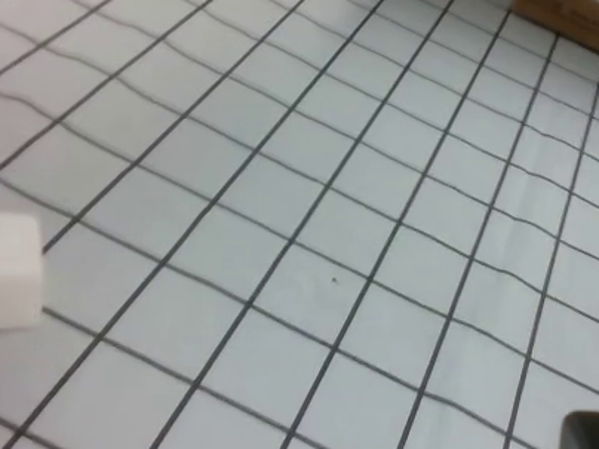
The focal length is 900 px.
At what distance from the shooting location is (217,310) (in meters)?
0.381

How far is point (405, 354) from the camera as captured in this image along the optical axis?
0.388 meters

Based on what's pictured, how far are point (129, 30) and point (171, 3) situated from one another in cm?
4.8

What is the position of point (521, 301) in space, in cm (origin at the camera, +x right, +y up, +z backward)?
(10.9, -3.8, -43.6)

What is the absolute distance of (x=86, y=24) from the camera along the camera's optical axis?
529 millimetres

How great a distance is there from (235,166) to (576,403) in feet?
0.662

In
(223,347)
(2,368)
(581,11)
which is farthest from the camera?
(581,11)

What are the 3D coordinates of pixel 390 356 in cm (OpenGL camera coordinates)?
(3.9, -5.7, -38.6)

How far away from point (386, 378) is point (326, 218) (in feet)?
0.335

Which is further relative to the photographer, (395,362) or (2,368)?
(395,362)

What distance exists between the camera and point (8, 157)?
16.68 inches

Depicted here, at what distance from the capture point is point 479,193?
0.500 meters

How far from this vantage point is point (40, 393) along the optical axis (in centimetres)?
32.9

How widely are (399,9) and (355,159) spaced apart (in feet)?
0.665

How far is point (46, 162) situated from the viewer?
1.405 feet

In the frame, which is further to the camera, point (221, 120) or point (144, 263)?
point (221, 120)

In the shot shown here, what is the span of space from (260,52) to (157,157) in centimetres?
13.4

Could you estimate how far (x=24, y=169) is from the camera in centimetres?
42.0

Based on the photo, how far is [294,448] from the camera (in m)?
0.337

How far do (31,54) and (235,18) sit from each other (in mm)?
138

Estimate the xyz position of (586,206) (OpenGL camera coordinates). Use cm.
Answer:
(16.7, 1.1, -51.8)

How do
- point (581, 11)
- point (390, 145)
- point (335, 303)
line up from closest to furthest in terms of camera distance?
1. point (335, 303)
2. point (390, 145)
3. point (581, 11)

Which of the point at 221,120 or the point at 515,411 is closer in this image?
the point at 515,411
